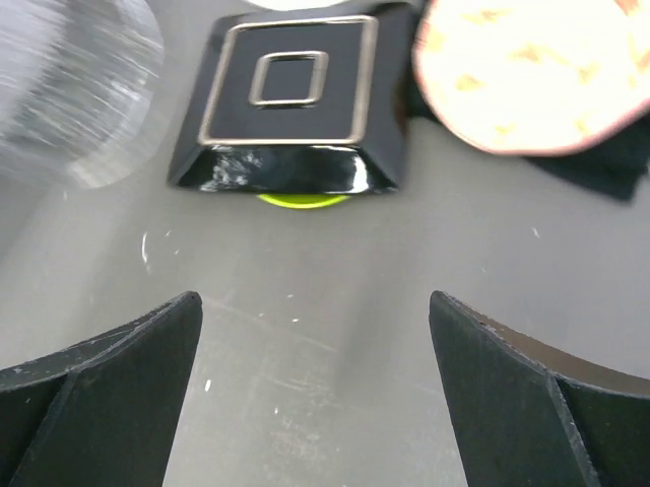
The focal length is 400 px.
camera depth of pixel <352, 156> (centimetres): 32.0
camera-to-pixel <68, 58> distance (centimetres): 45.9
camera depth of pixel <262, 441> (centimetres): 30.7
